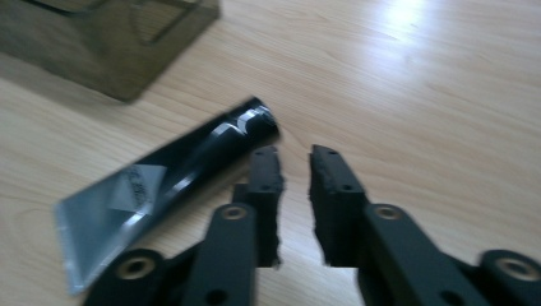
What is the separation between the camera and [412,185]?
188mm

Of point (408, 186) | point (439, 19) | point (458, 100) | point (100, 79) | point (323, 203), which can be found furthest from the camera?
point (439, 19)

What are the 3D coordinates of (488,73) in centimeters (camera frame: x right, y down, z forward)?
(19.8, -7.2, 24.9)

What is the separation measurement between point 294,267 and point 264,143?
7.6cm

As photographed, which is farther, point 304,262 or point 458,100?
point 458,100

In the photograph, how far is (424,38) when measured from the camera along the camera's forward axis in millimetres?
275

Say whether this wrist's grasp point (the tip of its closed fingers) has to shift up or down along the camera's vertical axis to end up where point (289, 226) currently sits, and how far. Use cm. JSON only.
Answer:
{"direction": "down", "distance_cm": 3.9}

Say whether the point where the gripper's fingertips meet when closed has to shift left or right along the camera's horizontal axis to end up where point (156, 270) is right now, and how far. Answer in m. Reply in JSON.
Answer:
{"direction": "left", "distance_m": 0.031}

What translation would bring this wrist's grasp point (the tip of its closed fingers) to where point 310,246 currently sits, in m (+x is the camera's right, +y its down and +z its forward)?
(0.015, 0.049, 0.052)

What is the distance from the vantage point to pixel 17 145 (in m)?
0.200

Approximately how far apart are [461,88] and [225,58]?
0.687 ft

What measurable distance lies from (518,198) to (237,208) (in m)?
0.208

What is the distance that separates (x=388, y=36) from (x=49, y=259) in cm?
32.5

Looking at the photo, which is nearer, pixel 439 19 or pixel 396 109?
pixel 396 109

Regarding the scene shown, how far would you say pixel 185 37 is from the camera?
250mm

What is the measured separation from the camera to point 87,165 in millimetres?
192

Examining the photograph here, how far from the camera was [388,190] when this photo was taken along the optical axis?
0.185m

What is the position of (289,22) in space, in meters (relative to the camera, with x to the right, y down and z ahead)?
(0.020, -0.134, 0.285)

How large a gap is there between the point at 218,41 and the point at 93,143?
14.3 centimetres

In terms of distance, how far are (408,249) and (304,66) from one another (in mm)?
215

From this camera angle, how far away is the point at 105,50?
0.600ft

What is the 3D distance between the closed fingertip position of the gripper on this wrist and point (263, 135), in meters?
0.067

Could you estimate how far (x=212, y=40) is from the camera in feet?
0.878

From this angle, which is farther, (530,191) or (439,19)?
(439,19)

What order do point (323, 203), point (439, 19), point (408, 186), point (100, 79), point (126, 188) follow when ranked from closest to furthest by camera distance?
point (323, 203)
point (126, 188)
point (408, 186)
point (100, 79)
point (439, 19)

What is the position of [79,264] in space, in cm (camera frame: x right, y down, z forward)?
(-9.7, 5.7, 14.0)

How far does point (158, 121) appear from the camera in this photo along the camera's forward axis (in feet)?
0.699
